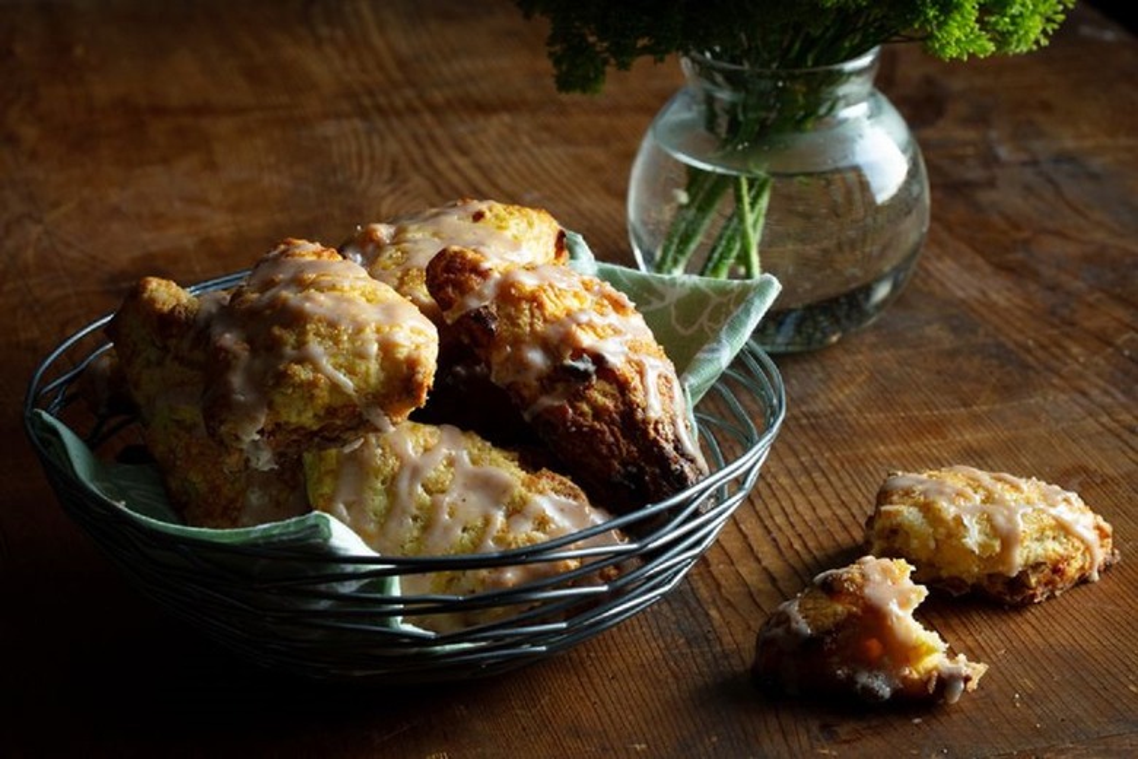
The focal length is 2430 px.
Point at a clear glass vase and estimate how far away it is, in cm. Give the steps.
Location: (785, 191)
Endpoints: (651, 127), (916, 256)
Span in pixels = √((916 − 651)² + (256 − 127)²) = 295 px
Actual span ≈ 13.6 cm
Depth = focal length × actual span ÷ span in pixels = 2430 × 13.6 ÷ 295 = 112.0 cm
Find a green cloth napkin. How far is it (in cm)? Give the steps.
Location: (663, 304)
Endpoints: (102, 496), (773, 292)
Span in pixels = √((773 − 102)² + (496 − 292)²) = 701 px
Actual span ≈ 27.8 cm
Depth = focal length × actual span ÷ span in pixels = 2430 × 27.8 ÷ 701 = 96.4 cm
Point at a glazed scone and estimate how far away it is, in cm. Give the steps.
Location: (451, 510)
Endpoints: (305, 466), (612, 571)
Span in pixels = √((612 − 305)² + (571 − 466)²) = 324 px
Actual span ≈ 11.4 cm
Depth = focal length × actual span ÷ span in pixels = 2430 × 11.4 ÷ 324 = 85.5 cm
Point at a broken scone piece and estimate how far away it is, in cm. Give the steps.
Location: (991, 533)
Endpoints: (871, 515), (1116, 553)
Span in pixels = √((1116 − 871)² + (553 − 515)²) = 248 px
Actual span ≈ 9.5 cm
Depth = focal length × actual span ÷ span in pixels = 2430 × 9.5 ÷ 248 = 93.1 cm
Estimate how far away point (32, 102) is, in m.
1.437
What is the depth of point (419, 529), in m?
0.851
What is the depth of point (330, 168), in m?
1.348
